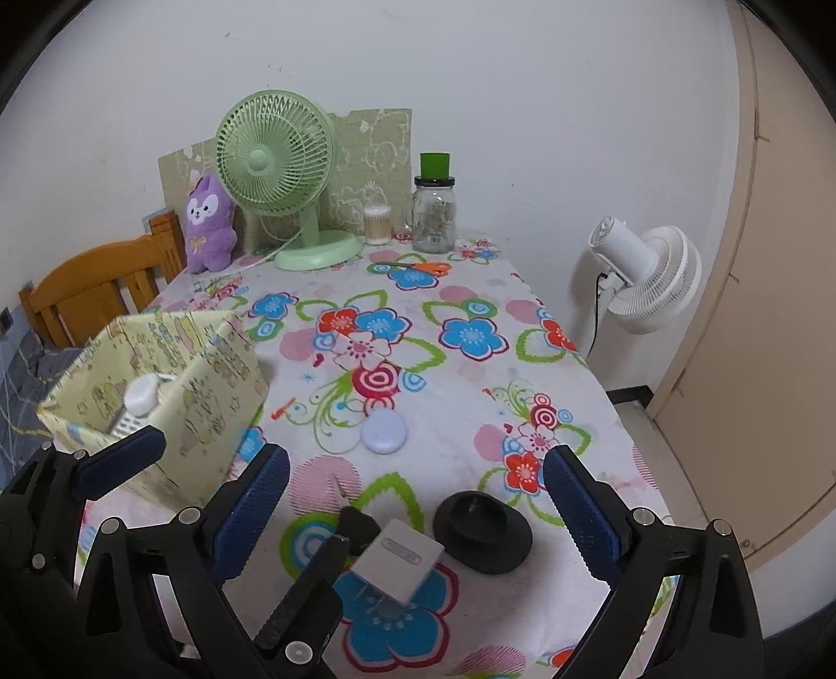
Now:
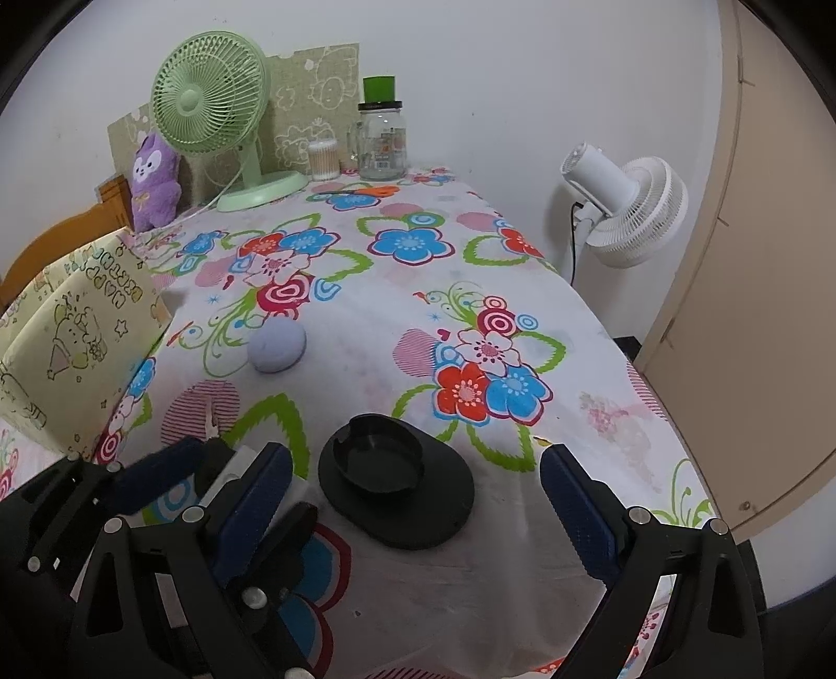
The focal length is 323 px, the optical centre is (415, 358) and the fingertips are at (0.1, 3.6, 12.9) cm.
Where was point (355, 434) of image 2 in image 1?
[459, 504]
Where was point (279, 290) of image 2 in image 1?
[370, 376]
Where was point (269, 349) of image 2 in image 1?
[382, 437]
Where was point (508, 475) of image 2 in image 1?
[552, 528]
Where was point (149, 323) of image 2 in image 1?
[253, 397]
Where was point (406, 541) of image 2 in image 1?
[491, 570]
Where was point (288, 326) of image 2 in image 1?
[391, 416]
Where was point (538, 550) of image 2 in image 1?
[570, 573]
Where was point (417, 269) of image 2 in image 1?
[482, 365]
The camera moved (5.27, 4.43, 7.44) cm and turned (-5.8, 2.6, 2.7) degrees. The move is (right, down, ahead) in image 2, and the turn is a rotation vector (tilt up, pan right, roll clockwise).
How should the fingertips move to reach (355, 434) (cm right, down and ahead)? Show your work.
In image 1: (459, 504)
Lens distortion: too large to triangulate
Depth by eye ≈ 13.9 cm
Right of the camera ≈ -2.7 cm
Down from the camera ≈ 3.4 cm
Offset = (right, down, depth) - fingertips = (-2.7, 3.4, 13.9) - (0.1, 3.6, 12.9) = (-2.8, -0.2, 1.0) cm
Is that point where the fingertips would close? maybe
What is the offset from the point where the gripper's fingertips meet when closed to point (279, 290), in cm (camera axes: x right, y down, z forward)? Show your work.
In image 1: (370, 376)
Lens distortion: too large to triangulate
Depth by eye ≈ 24.3 cm
Right of the camera ≈ -11.1 cm
Down from the camera ≈ -5.6 cm
Offset = (right, down, depth) - fingertips = (-11.1, -5.6, 24.3) - (0.1, 3.6, 12.9) = (-11.2, -9.2, 11.4) cm
Is that point where the fingertips would close? no
